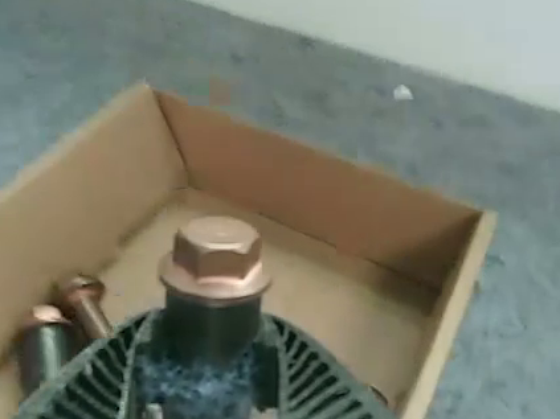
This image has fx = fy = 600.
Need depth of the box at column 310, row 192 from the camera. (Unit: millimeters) 245 millimeters
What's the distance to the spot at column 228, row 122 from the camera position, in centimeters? 24.4 centimeters
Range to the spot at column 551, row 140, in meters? 0.322 meters
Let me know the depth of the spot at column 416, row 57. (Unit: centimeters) 36.4 centimeters
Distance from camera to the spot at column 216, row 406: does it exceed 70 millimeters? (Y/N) Y
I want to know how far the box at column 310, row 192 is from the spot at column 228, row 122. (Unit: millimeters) 44 millimeters
